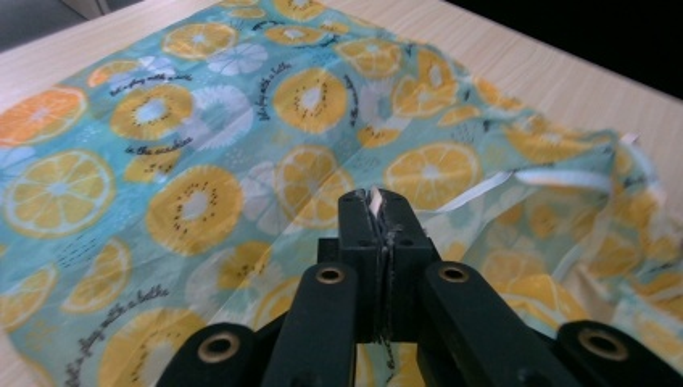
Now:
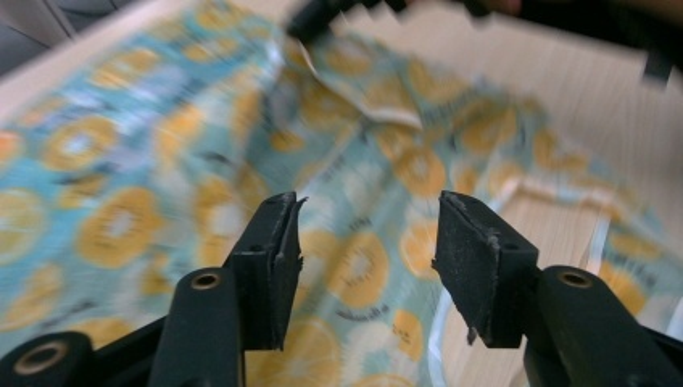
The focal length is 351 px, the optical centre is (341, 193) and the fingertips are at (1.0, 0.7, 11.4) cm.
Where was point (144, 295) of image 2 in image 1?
[219, 288]
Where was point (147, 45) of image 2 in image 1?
[223, 20]
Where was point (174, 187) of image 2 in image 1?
[253, 171]
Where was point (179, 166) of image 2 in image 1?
[260, 150]
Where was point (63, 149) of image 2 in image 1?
[134, 115]
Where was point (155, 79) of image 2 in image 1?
[235, 55]
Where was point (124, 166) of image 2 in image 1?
[200, 142]
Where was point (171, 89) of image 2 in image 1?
[253, 67]
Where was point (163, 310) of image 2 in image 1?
[241, 306]
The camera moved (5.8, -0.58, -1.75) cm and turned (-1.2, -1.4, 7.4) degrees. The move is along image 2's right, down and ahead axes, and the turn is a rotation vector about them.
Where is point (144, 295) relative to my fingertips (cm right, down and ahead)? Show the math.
Match in image 1: (219, 288)
Lens distortion: small
Corrected for the turn = (219, 288) rotated by (1.2, 1.4, -7.4) degrees = (242, 294)
Parallax in x = 242 − 144 = 98 px
Pixels from centre = 242 − 341 = -99 px
Depth = (focal length × move right − pixels from centre × move ahead) / parallax = (351 × 5.8 − (-99) × (-1.75)) / 98 = (2035.8 − 173.25) / 98 = 1862.55 / 98 = 19.0 cm
Right of the camera ≈ -10.8 cm
Down from the camera ≈ 5.6 cm
From the fingertips = (right, down, depth) − fingertips = (-10.8, 5.6, 19.0) − (1.0, 0.7, 11.4) = (-11.8, 4.9, 7.6) cm
Is that point where the fingertips would close? no
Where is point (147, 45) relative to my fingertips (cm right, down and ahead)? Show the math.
Match in image 1: (223, 20)
Lens distortion: small
Corrected for the turn = (223, 20) rotated by (1.2, 1.4, -7.4) degrees = (210, 29)
Parallax in x = 210 − 147 = 63 px
Pixels from centre = 210 − 341 = -131 px
Depth = (focal length × move right − pixels from centre × move ahead) / parallax = (351 × 5.8 − (-131) × (-1.75)) / 63 = (2035.8 − 229.25) / 63 = 1806.55 / 63 = 28.7 cm
Right of the camera ≈ -16.1 cm
Down from the camera ≈ -12.2 cm
From the fingertips = (right, down, depth) − fingertips = (-16.1, -12.2, 28.7) − (1.0, 0.7, 11.4) = (-17.1, -12.9, 17.3) cm
Is that point where the fingertips would close? no
